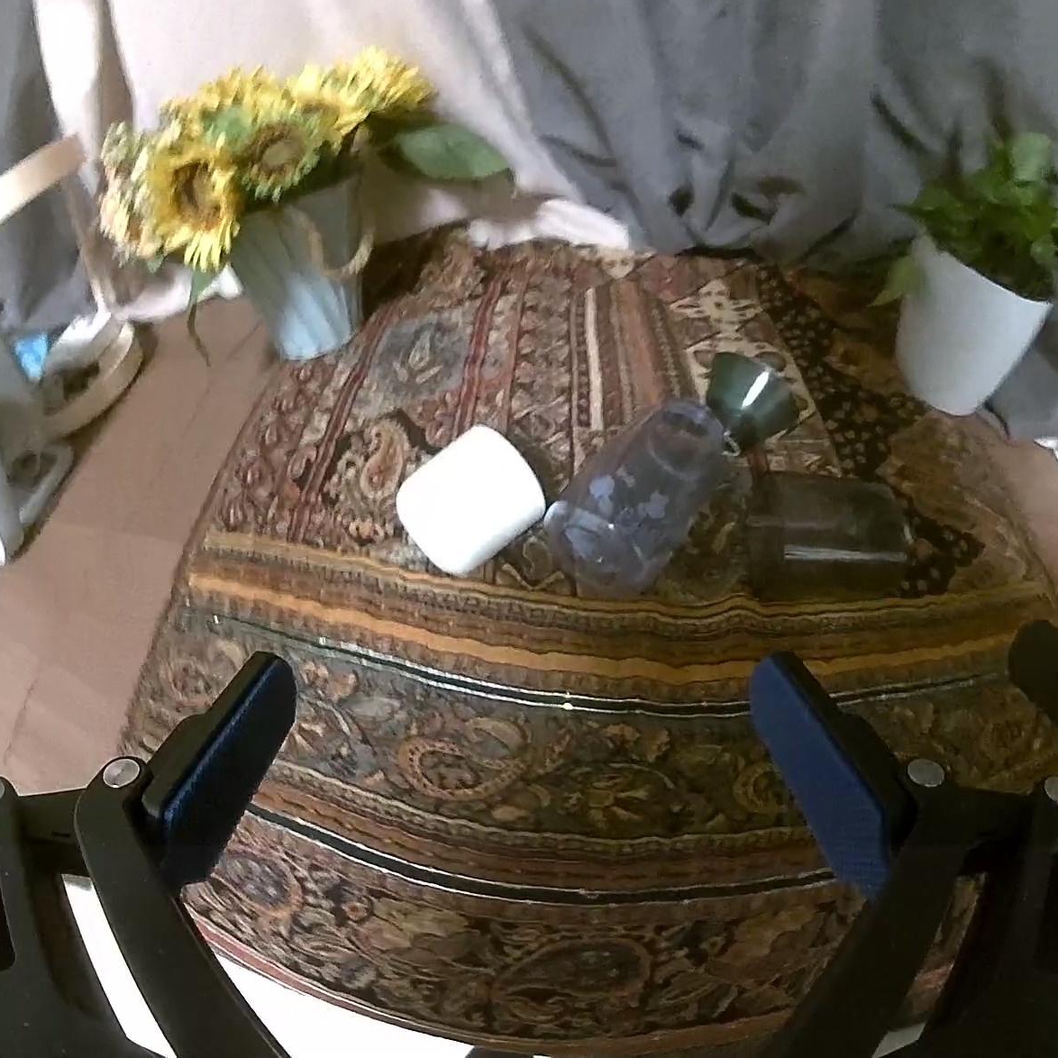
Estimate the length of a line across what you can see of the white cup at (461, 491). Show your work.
Actual size ≈ 6.5 cm
Edge pixels: (434, 455), (504, 548)
Size in the image = √((504 − 434)² + (548 − 455)²) = 116 px
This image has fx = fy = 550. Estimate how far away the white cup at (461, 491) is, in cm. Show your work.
Depth = focal length × actual size ÷ size in the image = 550 × 6.5 ÷ 116 = 30.8 cm
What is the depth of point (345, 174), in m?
0.376
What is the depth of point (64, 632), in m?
0.304
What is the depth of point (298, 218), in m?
0.362
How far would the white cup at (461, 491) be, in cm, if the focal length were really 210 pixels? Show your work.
Depth = focal length × actual size ÷ size in the image = 210 × 6.5 ÷ 116 = 11.8 cm
